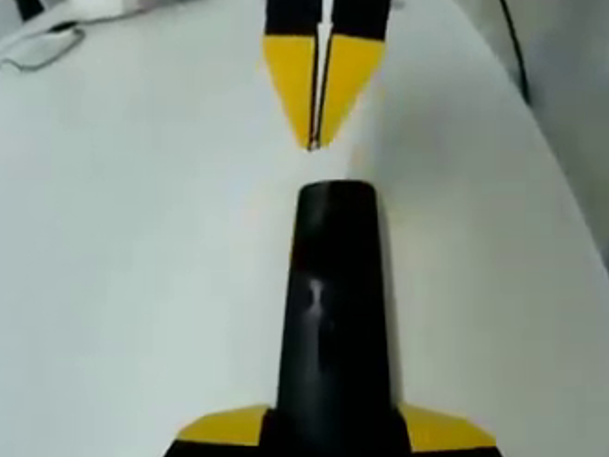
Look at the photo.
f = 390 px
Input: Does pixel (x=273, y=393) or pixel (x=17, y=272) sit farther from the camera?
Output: Pixel (x=17, y=272)
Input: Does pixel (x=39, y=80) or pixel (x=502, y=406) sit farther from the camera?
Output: Pixel (x=39, y=80)
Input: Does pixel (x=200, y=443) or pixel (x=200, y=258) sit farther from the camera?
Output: Pixel (x=200, y=258)
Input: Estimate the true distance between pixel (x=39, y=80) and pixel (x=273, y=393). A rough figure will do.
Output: Roughly 49 cm
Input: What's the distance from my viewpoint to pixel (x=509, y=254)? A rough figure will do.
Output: Roughly 16 cm
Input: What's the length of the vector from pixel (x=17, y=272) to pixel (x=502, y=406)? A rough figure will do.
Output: Roughly 25 cm
